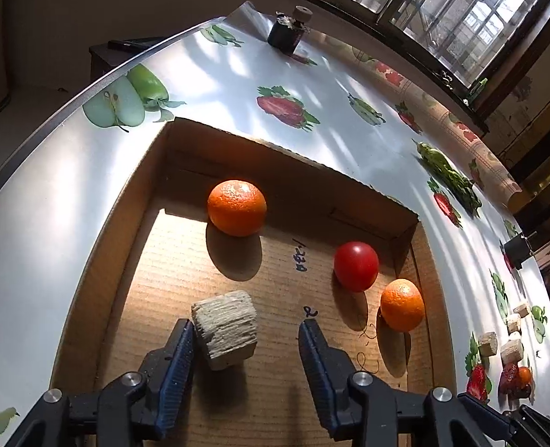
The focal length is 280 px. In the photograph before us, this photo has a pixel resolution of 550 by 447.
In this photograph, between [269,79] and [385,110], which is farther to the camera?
[385,110]

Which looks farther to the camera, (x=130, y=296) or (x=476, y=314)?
(x=476, y=314)

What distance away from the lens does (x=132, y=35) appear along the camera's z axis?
928 mm

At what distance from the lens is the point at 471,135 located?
1.765 feet

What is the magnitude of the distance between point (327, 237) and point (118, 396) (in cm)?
16.2

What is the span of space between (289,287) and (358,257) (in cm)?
4.6

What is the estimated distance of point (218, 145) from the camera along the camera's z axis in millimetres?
168

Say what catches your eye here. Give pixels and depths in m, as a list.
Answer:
- red tomato [355,265]: 0.161 m
- shallow cardboard tray [141,238]: 0.135 m

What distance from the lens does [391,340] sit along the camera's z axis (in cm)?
16.7

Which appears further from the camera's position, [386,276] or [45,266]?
[386,276]

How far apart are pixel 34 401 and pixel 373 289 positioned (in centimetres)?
21.3

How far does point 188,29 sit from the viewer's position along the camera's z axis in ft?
1.113

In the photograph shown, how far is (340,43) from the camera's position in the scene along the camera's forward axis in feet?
1.599

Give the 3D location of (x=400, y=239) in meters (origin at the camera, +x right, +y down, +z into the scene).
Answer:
(0.106, 0.011, 0.216)

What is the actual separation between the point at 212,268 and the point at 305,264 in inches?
2.34

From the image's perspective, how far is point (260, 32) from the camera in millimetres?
433

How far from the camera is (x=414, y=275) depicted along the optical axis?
193 millimetres

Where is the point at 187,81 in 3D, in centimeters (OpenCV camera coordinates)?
(-8.2, -14.2, 23.8)
